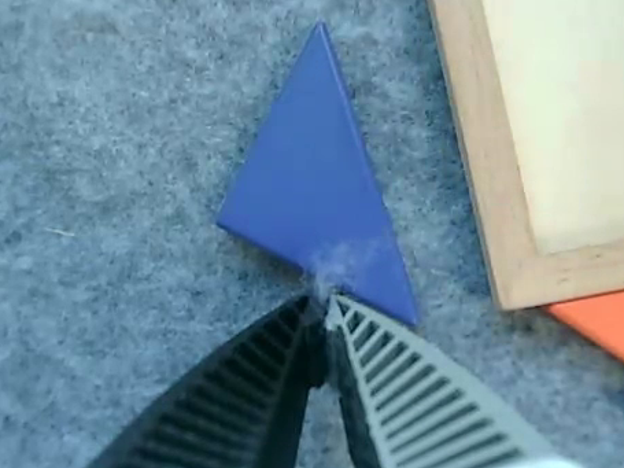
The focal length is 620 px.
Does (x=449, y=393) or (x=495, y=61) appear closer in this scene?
(x=449, y=393)

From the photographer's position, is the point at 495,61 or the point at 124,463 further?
the point at 495,61

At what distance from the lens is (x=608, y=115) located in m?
0.120

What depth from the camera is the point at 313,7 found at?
13.2 centimetres

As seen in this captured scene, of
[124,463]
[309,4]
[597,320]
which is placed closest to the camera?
[124,463]

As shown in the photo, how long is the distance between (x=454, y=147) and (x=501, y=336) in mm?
40

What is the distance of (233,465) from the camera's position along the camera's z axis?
3.30 inches

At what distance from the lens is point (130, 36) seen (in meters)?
0.138

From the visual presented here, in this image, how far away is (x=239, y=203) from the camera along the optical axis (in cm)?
12.4

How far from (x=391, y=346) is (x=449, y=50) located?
6.2cm

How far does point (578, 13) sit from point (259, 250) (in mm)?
82

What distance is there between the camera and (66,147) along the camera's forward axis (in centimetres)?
13.8

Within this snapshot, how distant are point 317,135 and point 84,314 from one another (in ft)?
0.206

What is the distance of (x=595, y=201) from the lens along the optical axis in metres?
0.117

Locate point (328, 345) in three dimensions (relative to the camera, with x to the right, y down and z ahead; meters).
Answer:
(0.003, 0.020, 0.114)

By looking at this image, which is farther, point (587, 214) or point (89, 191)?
point (89, 191)

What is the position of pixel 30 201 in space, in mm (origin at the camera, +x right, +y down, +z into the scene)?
(-60, -7, 139)

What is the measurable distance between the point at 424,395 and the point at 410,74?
0.069m

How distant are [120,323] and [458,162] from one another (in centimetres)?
7.9

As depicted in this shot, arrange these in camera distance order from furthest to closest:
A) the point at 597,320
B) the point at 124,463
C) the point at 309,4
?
the point at 309,4 > the point at 597,320 > the point at 124,463

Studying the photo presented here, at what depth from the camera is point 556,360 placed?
0.122 m

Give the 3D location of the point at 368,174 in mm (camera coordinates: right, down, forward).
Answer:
(11, -12, 121)

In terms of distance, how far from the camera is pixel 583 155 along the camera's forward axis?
0.120m
